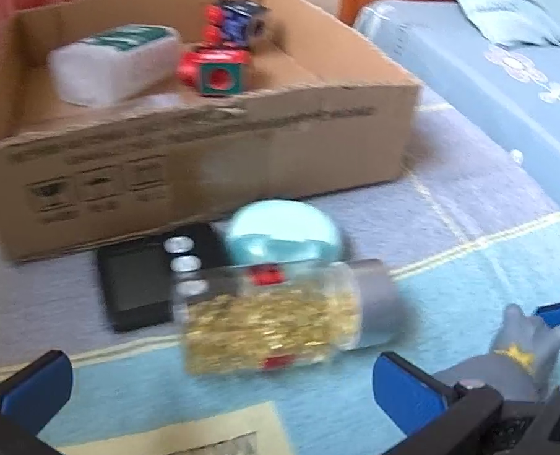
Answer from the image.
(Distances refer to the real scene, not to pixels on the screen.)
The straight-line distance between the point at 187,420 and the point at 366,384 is 8.3 cm.
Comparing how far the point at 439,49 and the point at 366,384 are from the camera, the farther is the point at 439,49.
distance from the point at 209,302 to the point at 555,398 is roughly 13.0 cm
